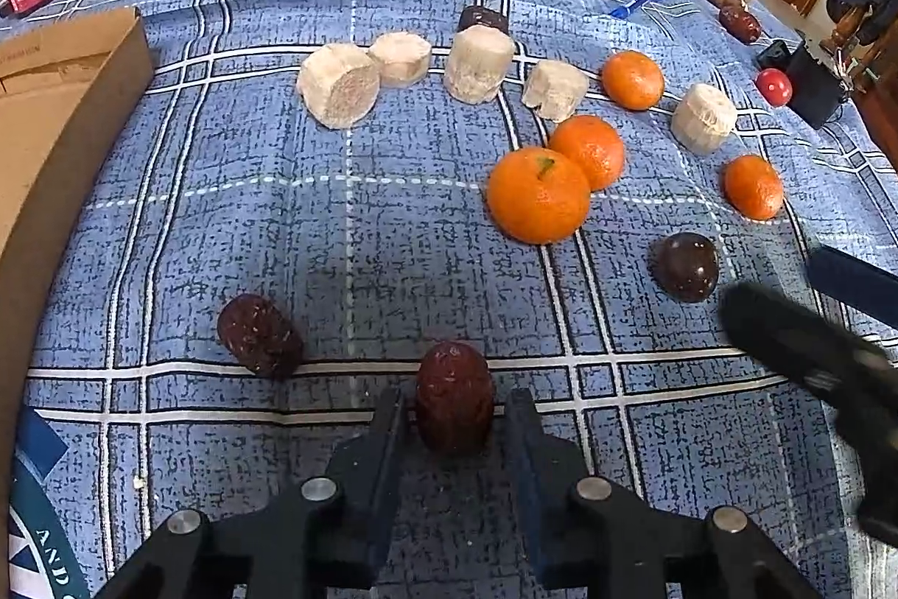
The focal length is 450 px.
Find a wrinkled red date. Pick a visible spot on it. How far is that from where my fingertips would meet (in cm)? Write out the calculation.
Where the fingertips would meet: pixel (455, 400), depth ~ 13.1 cm
Wrinkled red date: pixel (456, 390), depth ~ 11.7 cm
Forward = object depth - fingertip depth = 11.7 - 13.1 = -1.4 cm
Right of the fingertips ~ 0.0 cm
Down from the fingertips ~ -0.6 cm
Total distance = sqrt(forward**2 + right**2 + down**2) = sqrt((-1.4)**2 + 0.0**2 + (-0.6)**2) = 1.5 cm
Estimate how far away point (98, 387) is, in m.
0.110
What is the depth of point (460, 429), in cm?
11.4
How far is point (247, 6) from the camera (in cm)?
19.4
